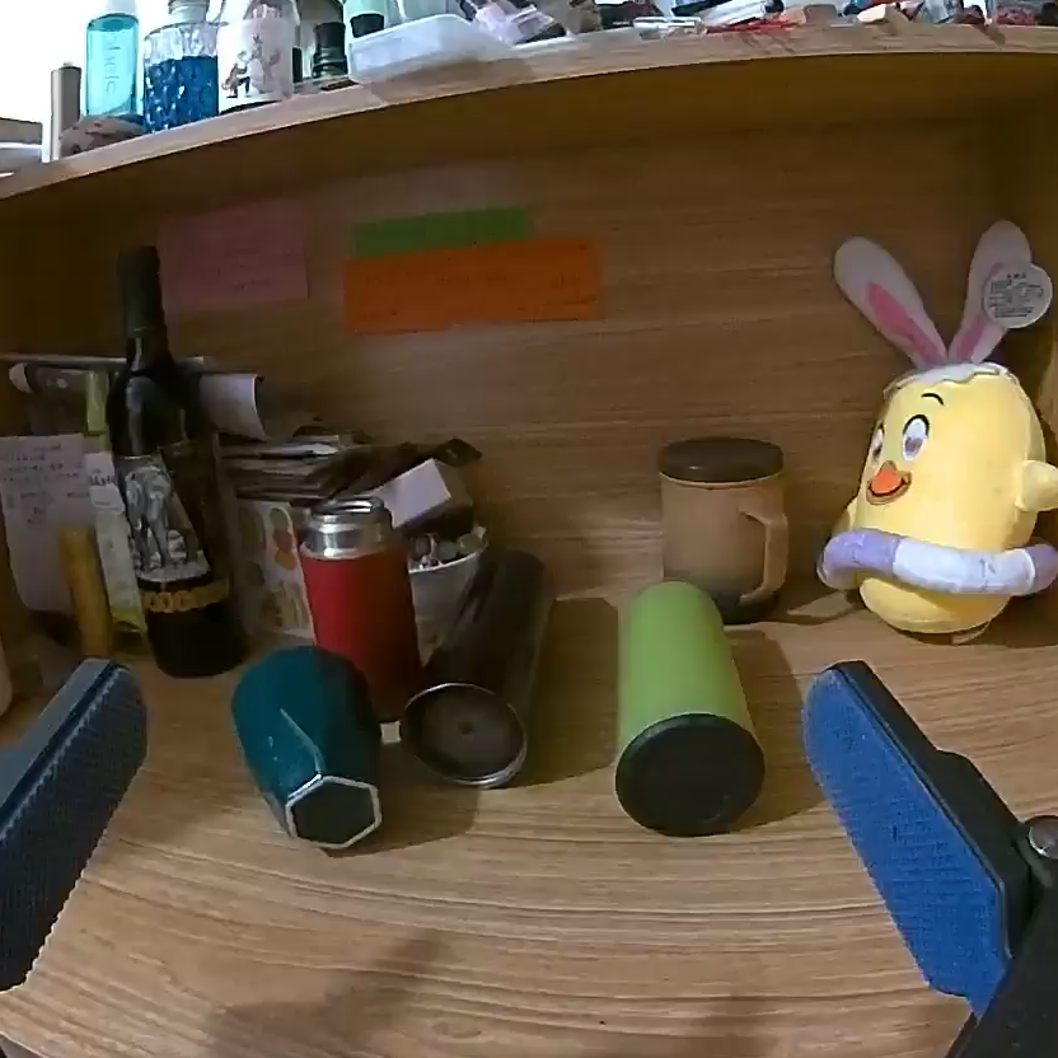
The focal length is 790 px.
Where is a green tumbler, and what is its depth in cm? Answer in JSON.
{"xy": [687, 773], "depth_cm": 31.0}
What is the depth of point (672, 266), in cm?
56.5
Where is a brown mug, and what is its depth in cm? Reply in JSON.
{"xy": [722, 486], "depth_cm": 49.8}
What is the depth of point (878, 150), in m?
0.501
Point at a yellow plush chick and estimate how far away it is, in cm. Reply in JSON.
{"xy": [955, 481], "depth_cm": 40.6}
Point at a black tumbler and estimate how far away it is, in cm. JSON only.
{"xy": [468, 721], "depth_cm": 37.1}
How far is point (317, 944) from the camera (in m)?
0.268
